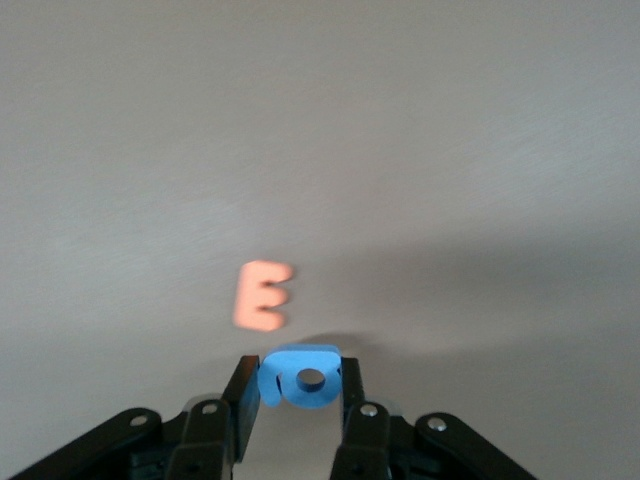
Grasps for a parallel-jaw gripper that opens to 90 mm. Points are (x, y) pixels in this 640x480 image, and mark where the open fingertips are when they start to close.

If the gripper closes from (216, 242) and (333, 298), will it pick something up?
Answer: Yes

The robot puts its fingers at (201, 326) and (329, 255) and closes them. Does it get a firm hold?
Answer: Yes

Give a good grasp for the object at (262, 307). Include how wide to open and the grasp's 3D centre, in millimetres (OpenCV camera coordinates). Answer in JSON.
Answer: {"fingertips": [[221, 287], [308, 300]], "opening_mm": 43, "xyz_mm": [-28, 24, 189]}

